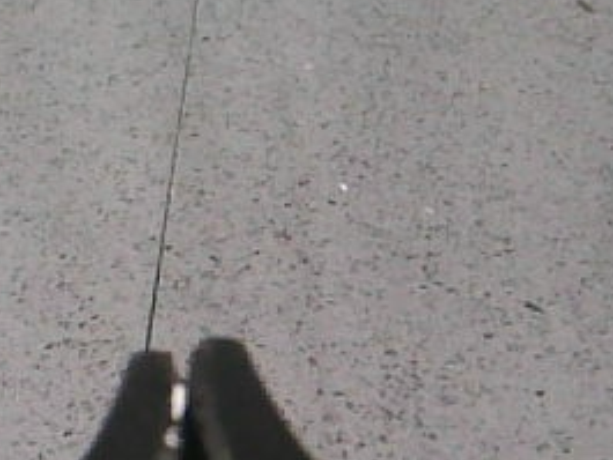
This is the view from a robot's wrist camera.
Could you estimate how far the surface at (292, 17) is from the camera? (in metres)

Around 0.498 meters.

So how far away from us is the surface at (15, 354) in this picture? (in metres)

That's 0.366 meters.

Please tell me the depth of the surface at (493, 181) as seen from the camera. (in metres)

It's about 0.424 meters away.

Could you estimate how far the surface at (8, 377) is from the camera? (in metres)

0.359 meters or so.

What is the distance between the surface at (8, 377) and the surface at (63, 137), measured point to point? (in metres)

They're about 0.117 meters apart.

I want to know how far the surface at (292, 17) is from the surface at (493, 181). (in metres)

Just about 0.128 meters.

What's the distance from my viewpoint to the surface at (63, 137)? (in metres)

Close to 0.441 meters.

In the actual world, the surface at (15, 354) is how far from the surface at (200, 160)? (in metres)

It comes to 0.109 meters.

